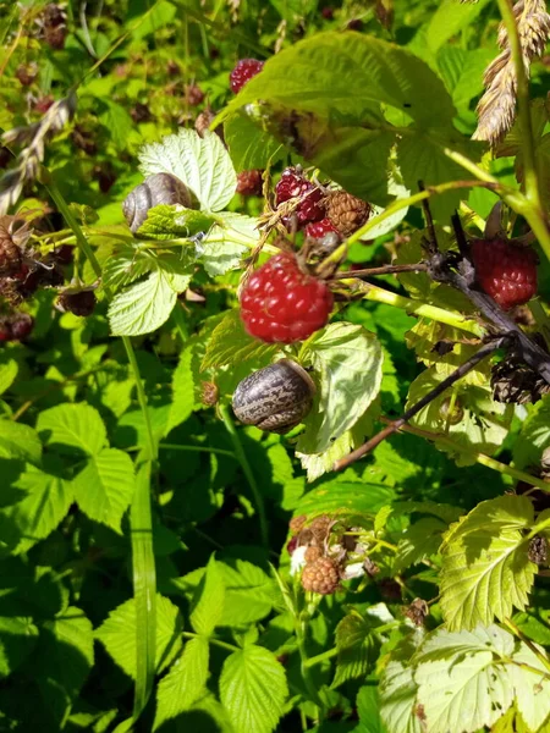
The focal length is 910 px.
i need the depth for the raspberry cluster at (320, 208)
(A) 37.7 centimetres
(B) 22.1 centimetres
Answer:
B
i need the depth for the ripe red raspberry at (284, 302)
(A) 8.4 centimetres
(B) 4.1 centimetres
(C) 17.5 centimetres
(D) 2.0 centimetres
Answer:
C
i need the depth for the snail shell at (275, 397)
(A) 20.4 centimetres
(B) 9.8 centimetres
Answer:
A
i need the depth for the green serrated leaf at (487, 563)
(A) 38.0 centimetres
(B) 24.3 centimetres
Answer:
B
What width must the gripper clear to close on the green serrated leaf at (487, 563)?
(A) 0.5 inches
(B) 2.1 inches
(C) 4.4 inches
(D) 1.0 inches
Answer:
D
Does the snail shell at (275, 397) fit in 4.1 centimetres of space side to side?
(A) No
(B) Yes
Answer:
B
